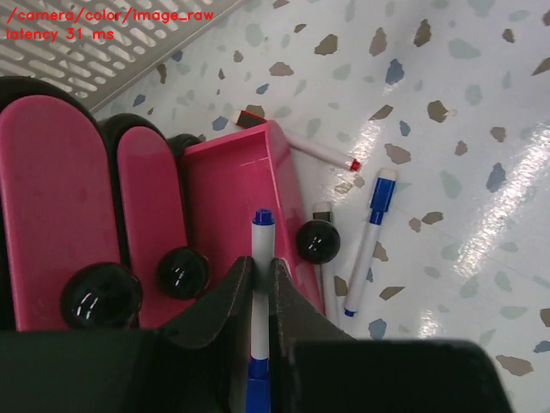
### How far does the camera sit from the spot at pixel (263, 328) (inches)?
about 5.9 inches

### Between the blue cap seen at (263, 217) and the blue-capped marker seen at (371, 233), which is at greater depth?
the blue-capped marker

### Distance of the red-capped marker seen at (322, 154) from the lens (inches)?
about 10.1 inches

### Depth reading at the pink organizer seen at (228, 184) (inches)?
about 10.6 inches

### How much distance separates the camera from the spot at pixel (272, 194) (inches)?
about 10.2 inches

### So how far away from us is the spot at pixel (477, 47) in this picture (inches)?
about 8.9 inches

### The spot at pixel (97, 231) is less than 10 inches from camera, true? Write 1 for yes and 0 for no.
1

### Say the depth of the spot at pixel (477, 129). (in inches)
about 8.9 inches

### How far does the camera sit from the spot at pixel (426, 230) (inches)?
about 9.3 inches

